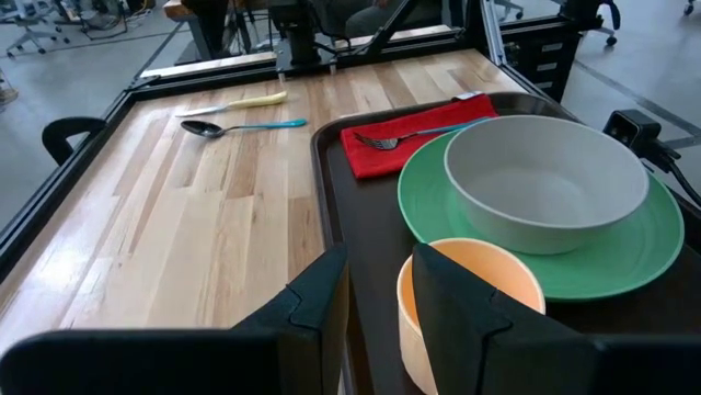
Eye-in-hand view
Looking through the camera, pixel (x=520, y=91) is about 549 mm away.
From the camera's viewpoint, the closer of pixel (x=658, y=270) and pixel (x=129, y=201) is pixel (x=658, y=270).
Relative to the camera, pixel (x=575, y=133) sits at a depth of 369 mm.
